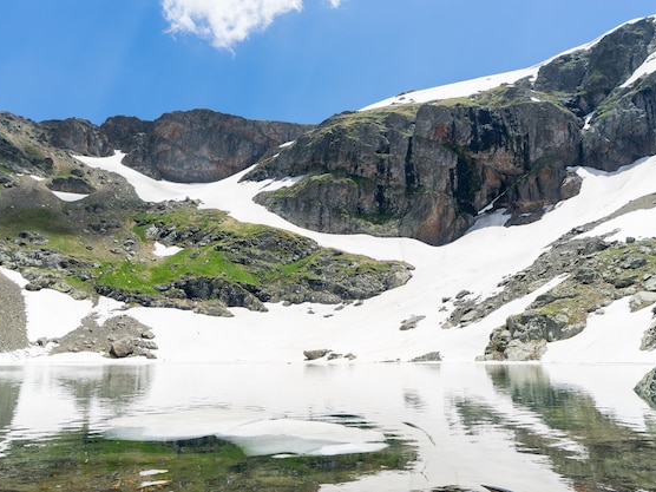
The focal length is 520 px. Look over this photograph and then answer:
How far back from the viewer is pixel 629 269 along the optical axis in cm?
6904

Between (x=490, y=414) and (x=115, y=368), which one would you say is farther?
(x=115, y=368)

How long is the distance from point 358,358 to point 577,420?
197ft

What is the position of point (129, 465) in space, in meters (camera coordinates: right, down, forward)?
(-4.38, 4.83, 11.34)

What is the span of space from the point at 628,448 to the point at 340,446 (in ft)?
22.9

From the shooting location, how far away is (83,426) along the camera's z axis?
17110 mm

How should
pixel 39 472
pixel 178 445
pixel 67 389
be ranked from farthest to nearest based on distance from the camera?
pixel 67 389 > pixel 178 445 > pixel 39 472

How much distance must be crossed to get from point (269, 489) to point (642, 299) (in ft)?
197

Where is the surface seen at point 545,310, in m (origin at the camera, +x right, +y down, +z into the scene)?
(26.45, 7.90, 64.06)

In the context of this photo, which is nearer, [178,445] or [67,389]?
[178,445]

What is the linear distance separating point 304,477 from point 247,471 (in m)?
1.31

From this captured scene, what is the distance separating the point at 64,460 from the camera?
1181 cm

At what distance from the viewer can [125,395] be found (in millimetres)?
27896

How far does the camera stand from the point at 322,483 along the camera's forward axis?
391 inches

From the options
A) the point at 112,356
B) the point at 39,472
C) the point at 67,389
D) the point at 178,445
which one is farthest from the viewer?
the point at 112,356

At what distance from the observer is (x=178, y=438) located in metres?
15.0

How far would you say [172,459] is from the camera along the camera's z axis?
12.1 m

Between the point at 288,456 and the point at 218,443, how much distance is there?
8.85 feet

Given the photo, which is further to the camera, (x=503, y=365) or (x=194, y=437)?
(x=503, y=365)

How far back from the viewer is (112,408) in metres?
22.1

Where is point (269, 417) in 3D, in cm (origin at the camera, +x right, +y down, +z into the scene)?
(-219, 641, 1945)

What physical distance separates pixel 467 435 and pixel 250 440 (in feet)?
20.4

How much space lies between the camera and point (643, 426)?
52.1 ft
